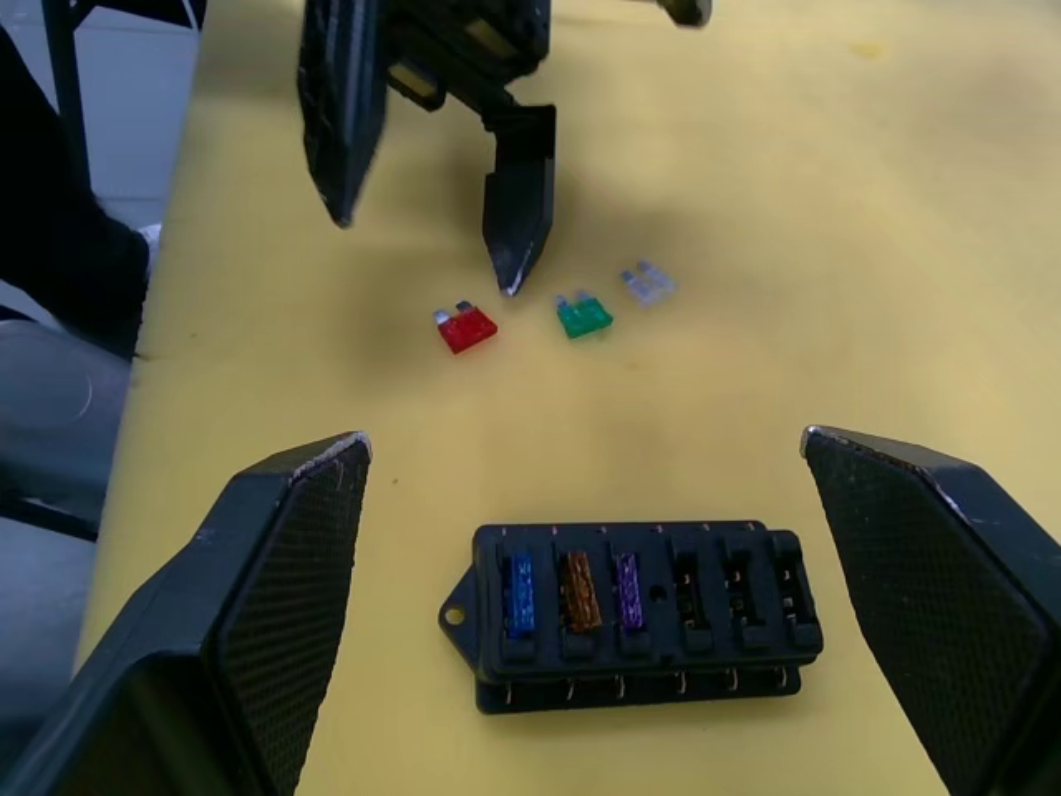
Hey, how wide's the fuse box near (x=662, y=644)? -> 4.8 cm
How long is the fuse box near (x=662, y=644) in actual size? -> 10.2 cm
